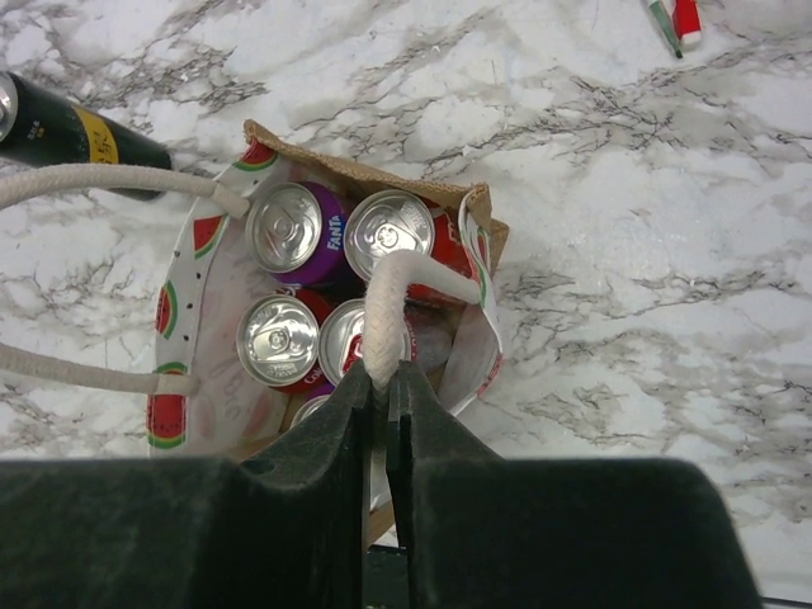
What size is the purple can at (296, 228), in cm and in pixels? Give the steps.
Actual size ≈ 6.0 cm
Opposite edges: (295, 183), (299, 285)
Size in pixels = sqrt((299 - 295)^2 + (285 - 183)^2) = 102 px
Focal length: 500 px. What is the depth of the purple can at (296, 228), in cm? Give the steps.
Depth = focal length * actual size / size in pixels = 500 * 6.0 / 102 = 29.4 cm
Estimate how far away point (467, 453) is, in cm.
7.9
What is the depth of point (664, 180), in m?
0.35
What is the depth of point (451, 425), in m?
0.09
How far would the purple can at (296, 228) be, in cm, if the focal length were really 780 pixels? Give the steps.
Depth = focal length * actual size / size in pixels = 780 * 6.0 / 102 = 45.9 cm
